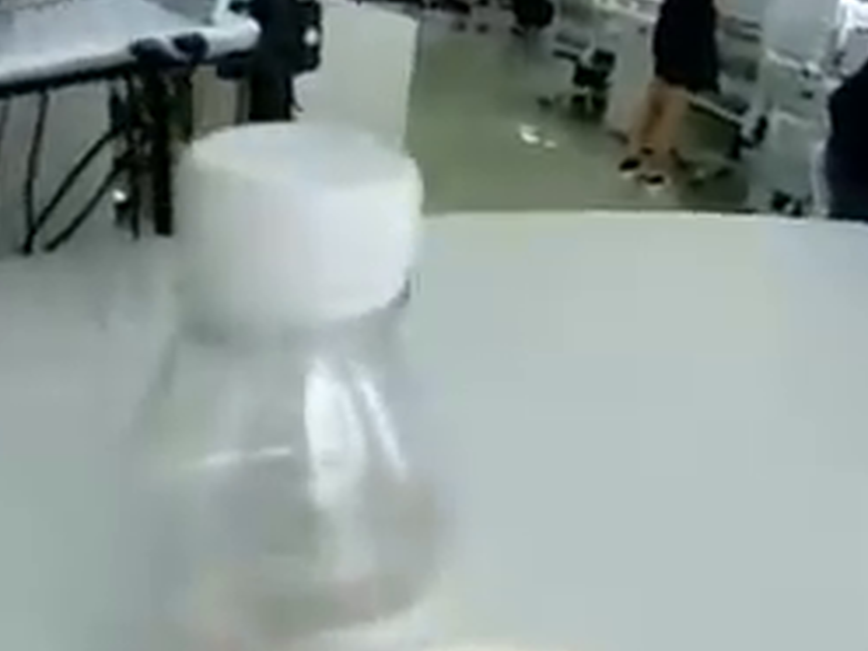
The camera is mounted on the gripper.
- Tell me the distance between the camera and the white cap at (299, 211).
- 8.4 cm
- How far should the jaws open to grab the white cap at (299, 211)?
- 3.0 cm
